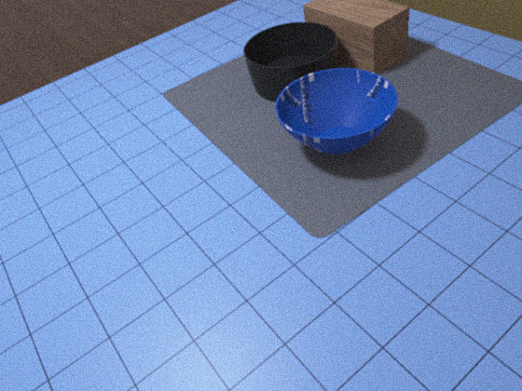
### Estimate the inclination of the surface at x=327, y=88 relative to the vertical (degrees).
33

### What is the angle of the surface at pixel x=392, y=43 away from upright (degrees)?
0

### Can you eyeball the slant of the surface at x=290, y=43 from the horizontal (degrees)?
85

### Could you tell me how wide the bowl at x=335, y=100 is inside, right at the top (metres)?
0.115

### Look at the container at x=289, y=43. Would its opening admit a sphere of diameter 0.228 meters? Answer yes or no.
no

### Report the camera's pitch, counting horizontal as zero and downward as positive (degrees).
44

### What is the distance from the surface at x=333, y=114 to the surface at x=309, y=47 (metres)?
0.151

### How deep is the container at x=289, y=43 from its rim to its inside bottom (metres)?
0.044

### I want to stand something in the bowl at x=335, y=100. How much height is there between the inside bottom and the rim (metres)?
0.049

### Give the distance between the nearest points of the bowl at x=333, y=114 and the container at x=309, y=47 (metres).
0.025

